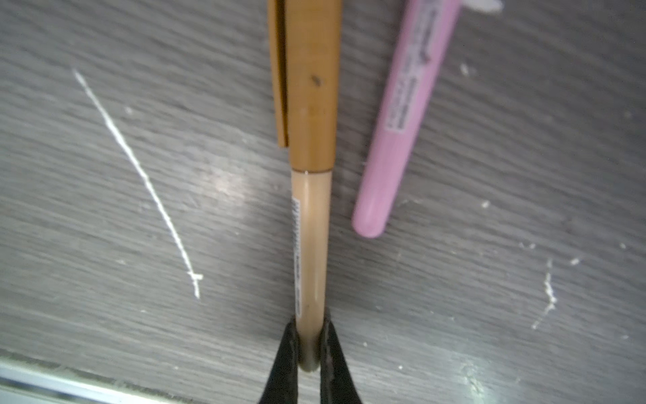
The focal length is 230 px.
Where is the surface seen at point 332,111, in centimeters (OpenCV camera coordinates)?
(0.6, -2.2, 5.8)

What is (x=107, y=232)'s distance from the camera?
8.2cm

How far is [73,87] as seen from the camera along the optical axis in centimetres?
6.6

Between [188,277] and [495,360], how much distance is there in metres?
0.136

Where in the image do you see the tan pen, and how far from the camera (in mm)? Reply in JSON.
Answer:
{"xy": [311, 245], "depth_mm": 69}

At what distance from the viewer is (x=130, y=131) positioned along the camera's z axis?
7.0cm

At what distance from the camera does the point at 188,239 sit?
8.3 cm

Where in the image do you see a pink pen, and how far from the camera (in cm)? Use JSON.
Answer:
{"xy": [402, 122], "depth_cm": 5.7}

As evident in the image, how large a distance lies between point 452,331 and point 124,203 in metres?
0.135

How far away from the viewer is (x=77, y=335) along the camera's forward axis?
0.331ft

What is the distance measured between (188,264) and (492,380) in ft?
0.473

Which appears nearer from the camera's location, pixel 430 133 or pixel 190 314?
pixel 430 133

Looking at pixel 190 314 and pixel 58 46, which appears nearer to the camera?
pixel 58 46

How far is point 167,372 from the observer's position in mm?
108

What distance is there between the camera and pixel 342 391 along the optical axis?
0.059 m

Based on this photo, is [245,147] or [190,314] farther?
[190,314]

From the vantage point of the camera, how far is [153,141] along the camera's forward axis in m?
0.071

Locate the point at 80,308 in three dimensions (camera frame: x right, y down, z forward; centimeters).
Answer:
(-9.7, 4.1, 9.5)

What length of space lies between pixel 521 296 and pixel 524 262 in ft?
0.051

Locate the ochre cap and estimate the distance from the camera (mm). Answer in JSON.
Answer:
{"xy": [311, 88], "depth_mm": 54}
